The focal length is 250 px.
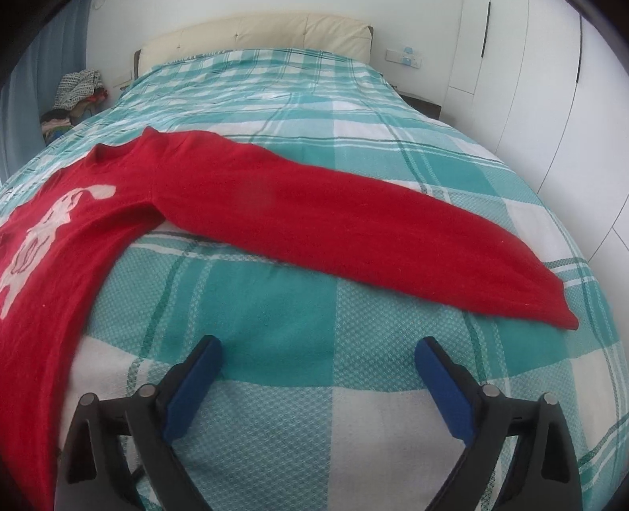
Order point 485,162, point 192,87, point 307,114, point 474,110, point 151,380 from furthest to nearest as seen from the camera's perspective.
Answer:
point 474,110
point 192,87
point 307,114
point 485,162
point 151,380

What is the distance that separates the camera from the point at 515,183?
0.709ft

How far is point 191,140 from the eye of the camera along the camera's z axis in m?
0.25

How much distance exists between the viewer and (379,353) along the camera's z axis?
104 millimetres

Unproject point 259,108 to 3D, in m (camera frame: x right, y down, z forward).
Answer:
(-0.106, -0.284, 0.405)

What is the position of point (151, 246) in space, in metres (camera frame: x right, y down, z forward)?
(-0.114, -0.008, 0.145)

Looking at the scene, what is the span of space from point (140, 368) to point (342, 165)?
0.743 feet

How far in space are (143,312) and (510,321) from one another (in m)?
0.22

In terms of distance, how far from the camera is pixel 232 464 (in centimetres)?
6.5

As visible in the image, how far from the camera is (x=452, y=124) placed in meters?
1.35

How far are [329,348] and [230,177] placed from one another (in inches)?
6.37

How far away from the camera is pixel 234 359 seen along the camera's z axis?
0.10 meters

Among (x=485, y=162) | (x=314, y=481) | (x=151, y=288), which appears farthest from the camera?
(x=485, y=162)

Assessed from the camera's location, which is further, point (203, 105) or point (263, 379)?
point (203, 105)

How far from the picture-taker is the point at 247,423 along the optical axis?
0.08 metres

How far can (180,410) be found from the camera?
6.1 centimetres

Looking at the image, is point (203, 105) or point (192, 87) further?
point (192, 87)

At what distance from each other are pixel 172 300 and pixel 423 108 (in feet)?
5.21

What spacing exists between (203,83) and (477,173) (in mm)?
1309

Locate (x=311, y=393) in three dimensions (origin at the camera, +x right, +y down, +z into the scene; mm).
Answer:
(-1, 57, 91)

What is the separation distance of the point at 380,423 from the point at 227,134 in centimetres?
33.7

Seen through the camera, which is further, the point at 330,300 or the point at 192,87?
the point at 192,87

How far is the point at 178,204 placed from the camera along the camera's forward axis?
0.17m
